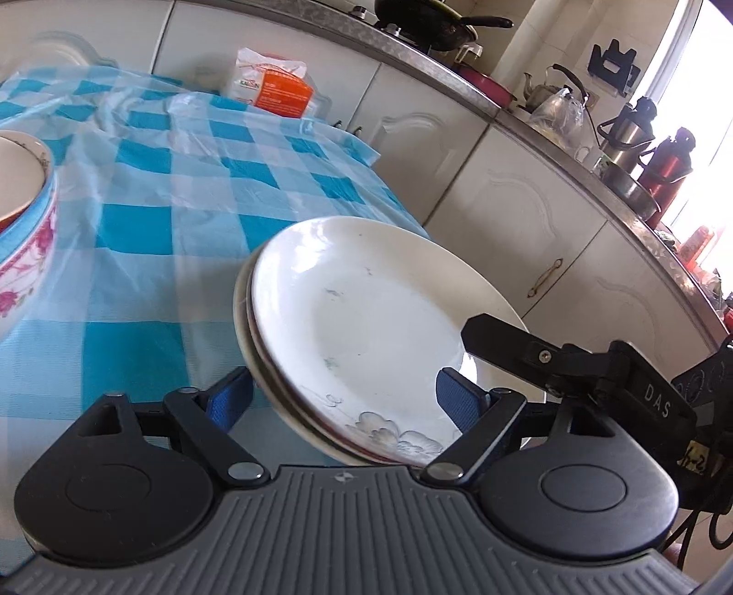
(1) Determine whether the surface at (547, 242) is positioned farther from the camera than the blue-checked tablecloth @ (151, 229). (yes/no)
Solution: Yes.
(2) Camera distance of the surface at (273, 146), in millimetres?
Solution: I'd estimate 345 mm.
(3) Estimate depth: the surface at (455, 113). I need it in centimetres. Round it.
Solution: 70 cm.
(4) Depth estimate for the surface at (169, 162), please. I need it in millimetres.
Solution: Maybe 225 mm.
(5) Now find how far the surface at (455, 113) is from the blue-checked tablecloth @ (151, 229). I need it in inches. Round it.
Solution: Just about 29 in.
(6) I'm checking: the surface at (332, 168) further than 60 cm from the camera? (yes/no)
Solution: No.
